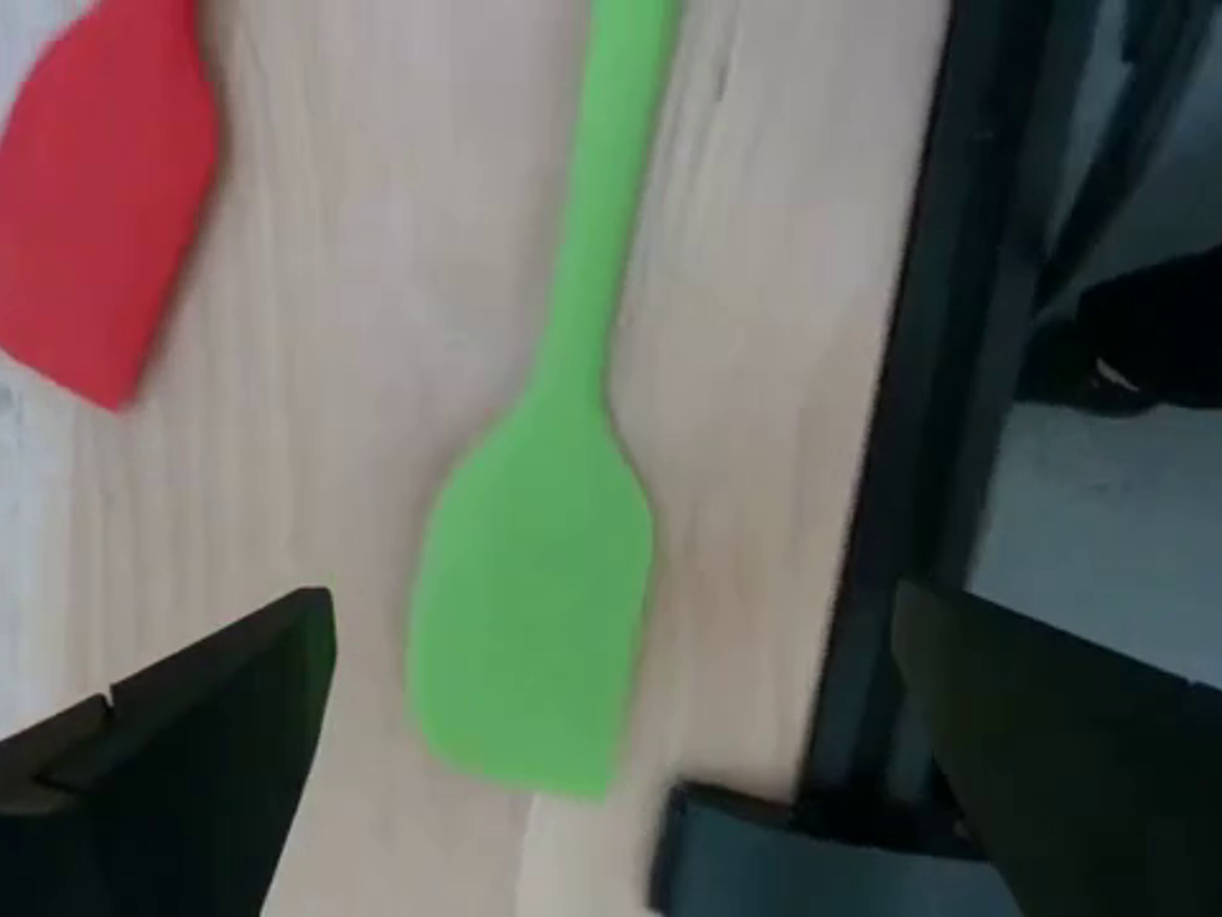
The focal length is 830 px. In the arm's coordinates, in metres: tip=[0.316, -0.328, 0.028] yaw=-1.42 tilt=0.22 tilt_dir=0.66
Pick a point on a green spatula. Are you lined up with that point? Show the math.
Green spatula: pixel (530, 587)
Spot straight below the gripper: (610, 573)
Gap right in the image ≈ -0.012 m
Gap up in the image ≈ -0.002 m
Image right, in the arm's axes = (cos(yaw), sin(yaw)) = (cos(-1.42), sin(-1.42)) = (0.150, -0.989)
Image up, in the arm's axes = (-sin(yaw), cos(yaw)) = (0.989, 0.150)
Move = gap right * image right + gap up * image up = -0.012 * (0.150, -0.989) + (-0.002) * (0.989, 0.150) = (-0.004, 0.012) m
New position = tip + move = (0.316, -0.328) + (-0.004, 0.012) = (0.312, -0.316) m
Length of the move = sqrt((-0.004)^2 + 0.012^2) = 0.013 m
Lined up (within 0.02 m)? 0.013 < 0.02, so yes
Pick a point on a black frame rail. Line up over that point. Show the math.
Black frame rail: pixel (933, 383)
Spot straight below the gripper: (610, 573)
Gap right in the image ≈ 0.045 m
Gap up in the image ≈ 0.030 m
Image right, in the arm's axes = (cos(yaw), sin(yaw)) = (cos(-1.42), sin(-1.42)) = (0.150, -0.989)
Image up, in the arm's axes = (-sin(yaw), cos(yaw)) = (0.989, 0.150)
Move = gap right * image right + gap up * image up = 0.045 * (0.150, -0.989) + 0.030 * (0.989, 0.150) = (0.036, -0.040) m
New position = tip + move = (0.316, -0.328) + (0.036, -0.040) = (0.352, -0.368) m
Length of the move = sqrt(0.036^2 + (-0.040)^2) = 0.054 m
Lined up before the move (within 0.02 m)? 0.054 >= 0.02, so no
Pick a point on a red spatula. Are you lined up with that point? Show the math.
Red spatula: pixel (92, 207)
Spot straight below the gripper: (610, 573)
Gap right in the image ≈ -0.084 m
Gap up in the image ≈ 0.058 m
Image right, in the arm's axes = (cos(yaw), sin(yaw)) = (cos(-1.42), sin(-1.42)) = (0.150, -0.989)
Image up, in the arm's axes = (-sin(yaw), cos(yaw)) = (0.989, 0.150)
Move = gap right * image right + gap up * image up = -0.084 * (0.150, -0.989) + 0.058 * (0.989, 0.150) = (0.045, 0.092) m
New position = tip + move = (0.316, -0.328) + (0.045, 0.092) = (0.361, -0.236) m
Length of the move = sqrt(0.045^2 + 0.092^2) = 0.102 m
Lined up (within 0.02 m)? 0.102 >= 0.02, so no
